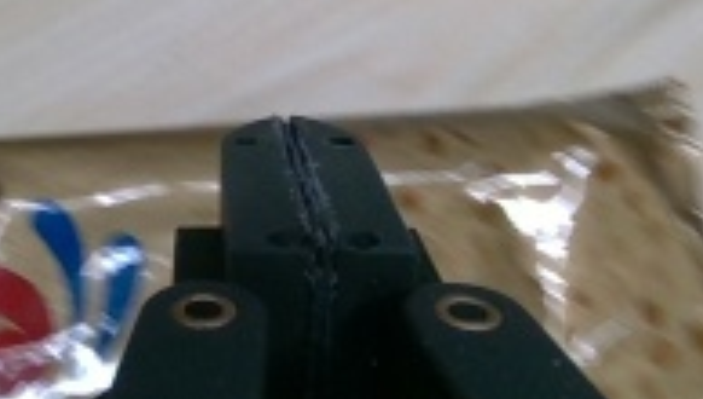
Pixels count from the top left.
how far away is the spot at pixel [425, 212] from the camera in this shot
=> 177 mm.
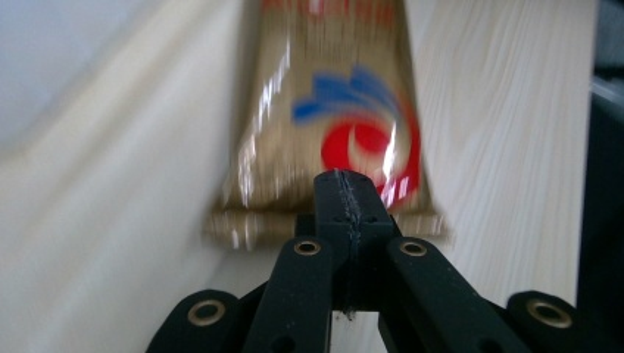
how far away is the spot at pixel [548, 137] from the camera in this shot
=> 174 mm.
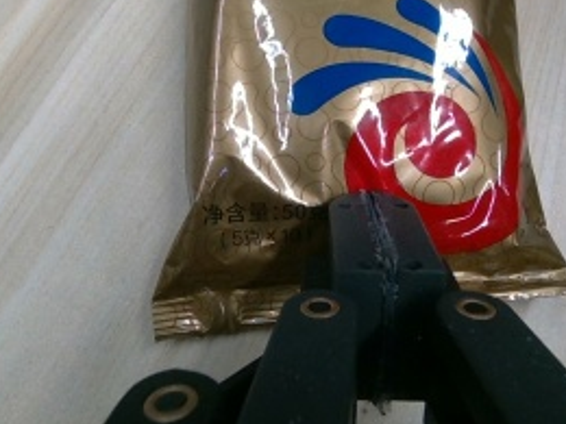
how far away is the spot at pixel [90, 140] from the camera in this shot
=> 123 mm.
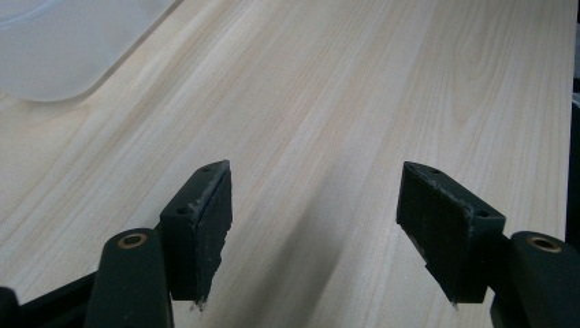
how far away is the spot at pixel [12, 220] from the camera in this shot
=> 113 mm.
